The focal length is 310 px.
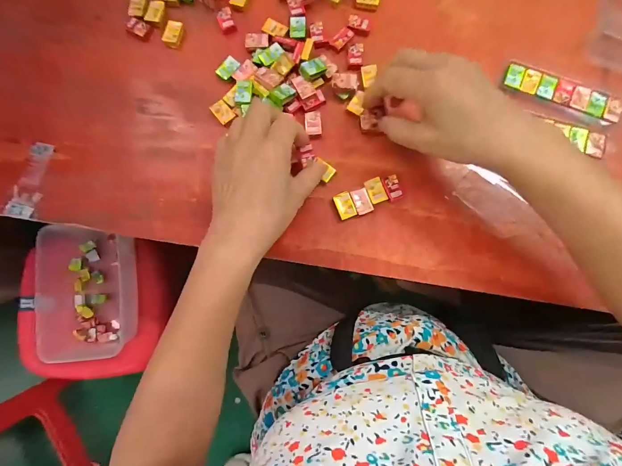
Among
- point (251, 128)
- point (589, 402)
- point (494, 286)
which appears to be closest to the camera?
point (251, 128)

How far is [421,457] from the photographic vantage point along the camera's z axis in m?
0.181

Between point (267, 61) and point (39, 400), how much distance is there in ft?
3.432

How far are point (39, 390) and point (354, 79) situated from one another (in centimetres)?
106.6

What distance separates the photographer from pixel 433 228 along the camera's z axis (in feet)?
1.040

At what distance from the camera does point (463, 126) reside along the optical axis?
224mm

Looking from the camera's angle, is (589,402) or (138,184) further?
(589,402)

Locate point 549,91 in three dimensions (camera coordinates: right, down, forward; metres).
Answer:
(0.243, -0.145, 0.319)

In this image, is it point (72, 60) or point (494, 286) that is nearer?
point (494, 286)

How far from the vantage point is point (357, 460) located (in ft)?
0.611

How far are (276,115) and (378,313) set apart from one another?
0.856 ft

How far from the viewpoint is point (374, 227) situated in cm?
31.5

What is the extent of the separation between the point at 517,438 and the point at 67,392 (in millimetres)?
1138

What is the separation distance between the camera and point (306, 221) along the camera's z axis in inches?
12.57

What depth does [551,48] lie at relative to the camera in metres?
0.338

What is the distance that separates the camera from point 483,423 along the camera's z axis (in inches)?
8.08

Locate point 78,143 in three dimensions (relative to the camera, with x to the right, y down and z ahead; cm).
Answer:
(-25.2, -9.8, 34.0)

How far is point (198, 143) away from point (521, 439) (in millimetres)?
360

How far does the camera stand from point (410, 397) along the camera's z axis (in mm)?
223

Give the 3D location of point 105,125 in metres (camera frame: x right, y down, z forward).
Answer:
(-0.226, -0.118, 0.344)

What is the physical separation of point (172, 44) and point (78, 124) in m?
0.134

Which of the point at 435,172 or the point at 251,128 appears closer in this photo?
the point at 251,128

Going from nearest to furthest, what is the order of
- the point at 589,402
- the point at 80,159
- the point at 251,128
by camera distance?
the point at 251,128
the point at 80,159
the point at 589,402
